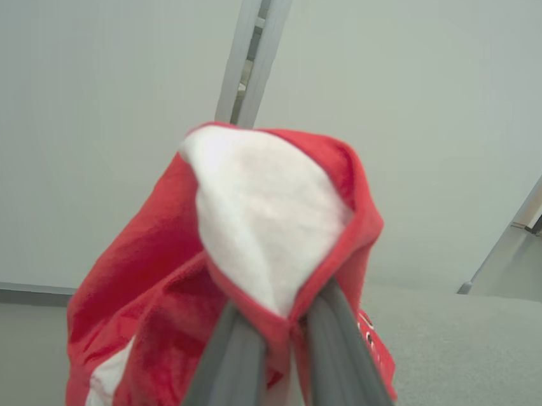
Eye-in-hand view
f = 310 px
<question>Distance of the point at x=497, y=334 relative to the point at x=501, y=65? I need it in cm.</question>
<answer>About 66.0 cm</answer>
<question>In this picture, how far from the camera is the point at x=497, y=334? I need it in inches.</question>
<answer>About 22.2 in</answer>
